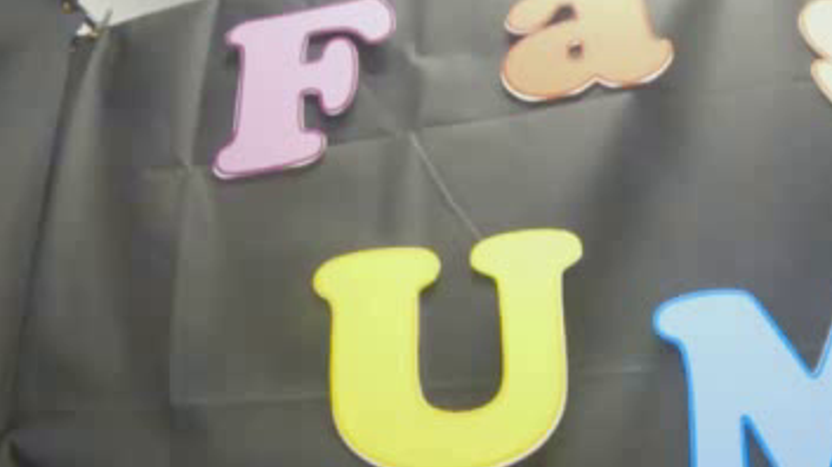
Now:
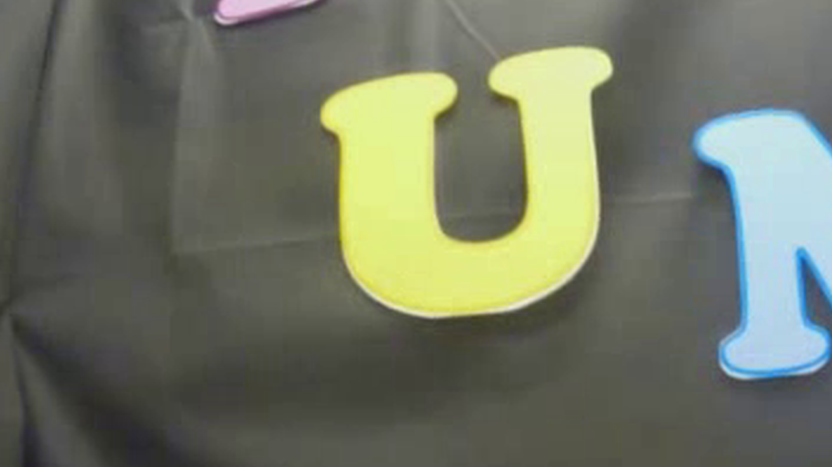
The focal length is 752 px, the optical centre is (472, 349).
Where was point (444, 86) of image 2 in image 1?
[428, 261]
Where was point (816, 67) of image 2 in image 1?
[766, 242]
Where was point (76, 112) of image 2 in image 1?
[77, 248]
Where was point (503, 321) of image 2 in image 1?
out of view
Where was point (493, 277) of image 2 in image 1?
[471, 442]
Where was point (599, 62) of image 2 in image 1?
[570, 244]
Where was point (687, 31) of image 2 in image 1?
[651, 208]
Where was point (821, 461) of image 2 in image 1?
out of view
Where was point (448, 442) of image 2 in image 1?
out of view
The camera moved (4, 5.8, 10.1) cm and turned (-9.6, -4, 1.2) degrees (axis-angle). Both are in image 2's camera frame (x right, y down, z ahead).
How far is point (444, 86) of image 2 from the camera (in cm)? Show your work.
In image 1: (428, 261)
Lens distortion: too large to triangulate
Depth by eye: about 85.3 cm
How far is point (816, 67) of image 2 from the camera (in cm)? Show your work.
In image 1: (766, 242)
Lens distortion: too large to triangulate
Depth by eye: about 74.7 cm
